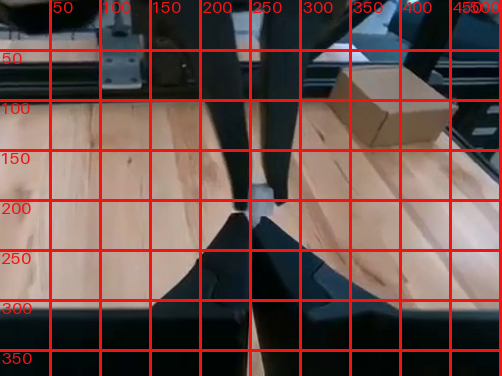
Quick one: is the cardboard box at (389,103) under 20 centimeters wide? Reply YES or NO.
YES
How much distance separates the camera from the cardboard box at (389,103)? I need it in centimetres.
44.8 centimeters
